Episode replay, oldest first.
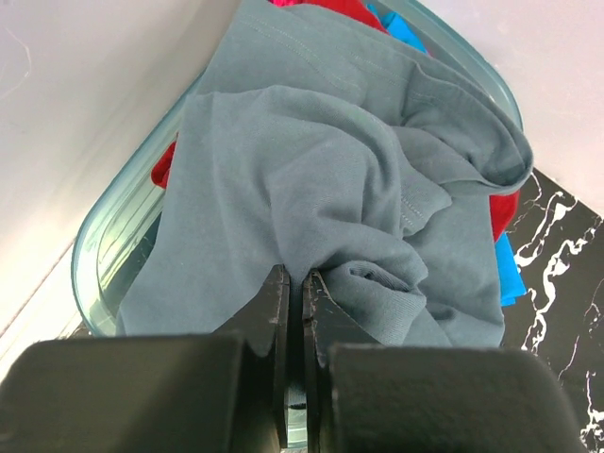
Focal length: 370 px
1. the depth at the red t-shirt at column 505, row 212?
26.0cm
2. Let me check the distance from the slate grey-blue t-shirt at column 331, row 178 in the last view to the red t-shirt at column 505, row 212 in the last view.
17.3cm
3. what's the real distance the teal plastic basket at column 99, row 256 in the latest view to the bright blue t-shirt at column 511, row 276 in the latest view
29.1cm
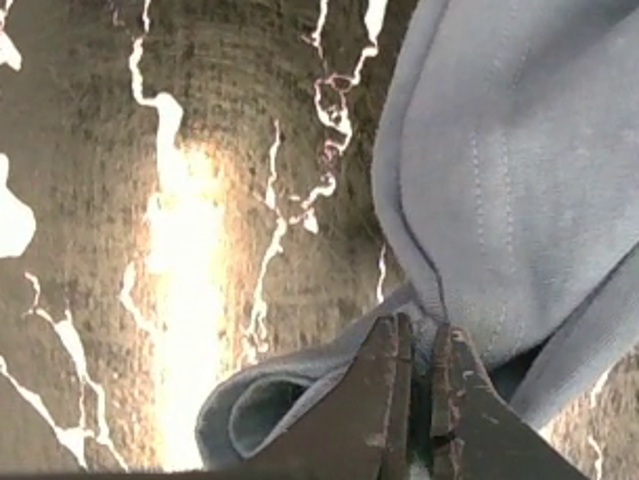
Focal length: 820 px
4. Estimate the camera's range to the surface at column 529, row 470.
8.0cm
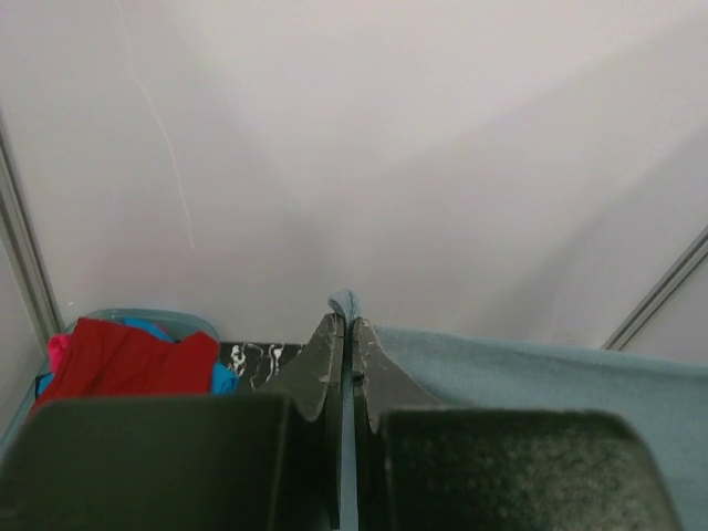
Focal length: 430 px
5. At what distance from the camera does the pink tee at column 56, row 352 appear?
66.1cm
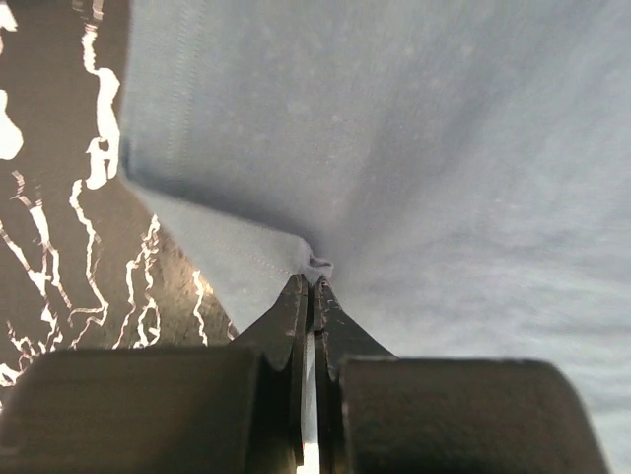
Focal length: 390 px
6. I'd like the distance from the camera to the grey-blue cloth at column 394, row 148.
15.9cm
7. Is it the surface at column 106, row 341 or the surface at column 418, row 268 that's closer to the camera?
the surface at column 418, row 268
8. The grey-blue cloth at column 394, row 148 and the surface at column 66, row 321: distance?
18.6cm
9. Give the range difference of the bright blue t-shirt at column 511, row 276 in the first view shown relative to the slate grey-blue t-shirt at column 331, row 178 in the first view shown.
10.9cm
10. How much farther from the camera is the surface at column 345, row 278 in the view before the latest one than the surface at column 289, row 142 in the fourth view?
62.7cm
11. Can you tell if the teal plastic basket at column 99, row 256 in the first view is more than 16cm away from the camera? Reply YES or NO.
YES
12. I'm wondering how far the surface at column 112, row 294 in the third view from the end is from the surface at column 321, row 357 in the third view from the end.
11.7cm
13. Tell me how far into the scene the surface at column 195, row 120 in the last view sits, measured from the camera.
16.3cm
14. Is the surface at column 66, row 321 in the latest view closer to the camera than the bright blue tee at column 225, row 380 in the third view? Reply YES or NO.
YES
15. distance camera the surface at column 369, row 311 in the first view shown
12.5cm
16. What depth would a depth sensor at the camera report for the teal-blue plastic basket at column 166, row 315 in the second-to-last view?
76.8cm
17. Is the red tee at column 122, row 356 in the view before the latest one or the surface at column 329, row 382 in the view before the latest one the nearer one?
the surface at column 329, row 382 in the view before the latest one
